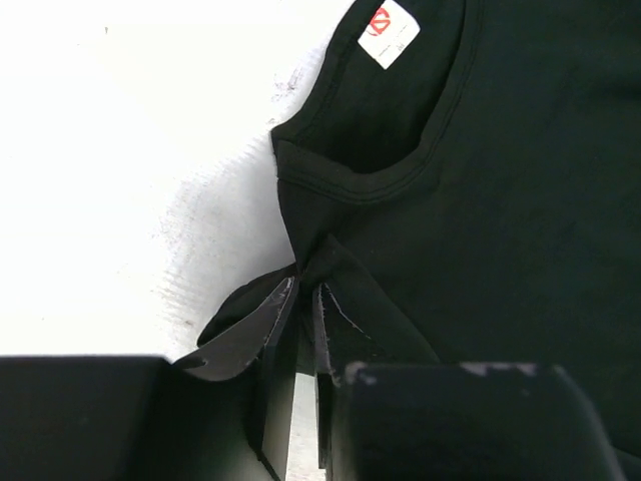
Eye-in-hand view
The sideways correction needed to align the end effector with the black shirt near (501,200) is 11.7 centimetres to the right.
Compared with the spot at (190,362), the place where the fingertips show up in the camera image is higher.
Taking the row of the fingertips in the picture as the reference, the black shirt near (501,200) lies above it.
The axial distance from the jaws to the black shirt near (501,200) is 9.6 centimetres.
